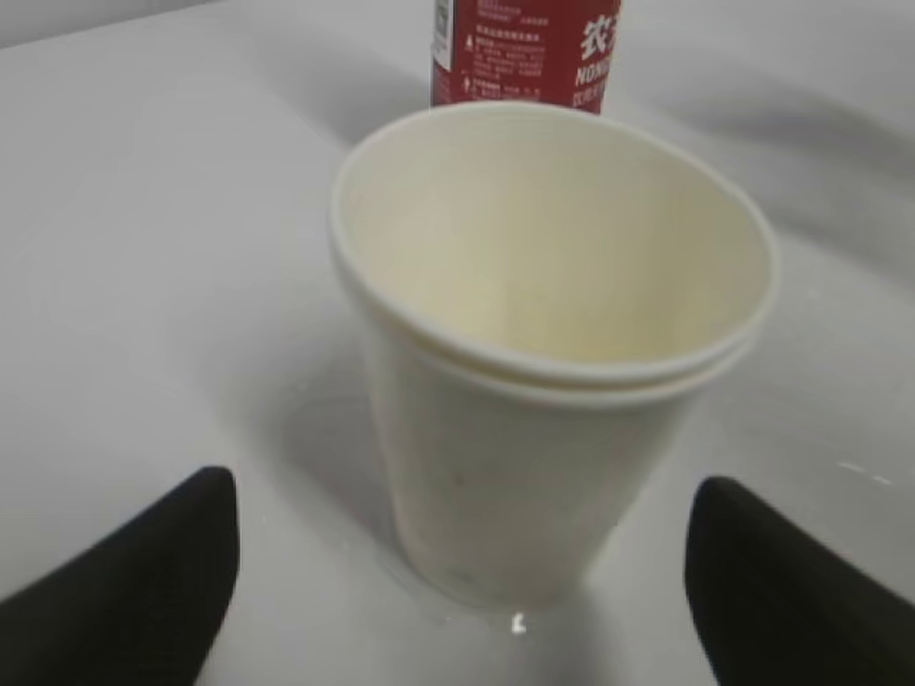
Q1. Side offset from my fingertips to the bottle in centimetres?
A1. right 2.1 centimeters

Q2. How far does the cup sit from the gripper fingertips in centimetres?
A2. 6.0 centimeters

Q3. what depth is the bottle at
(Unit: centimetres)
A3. 21.6 centimeters

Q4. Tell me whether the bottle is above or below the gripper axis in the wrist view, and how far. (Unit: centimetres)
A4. up 7.2 centimeters

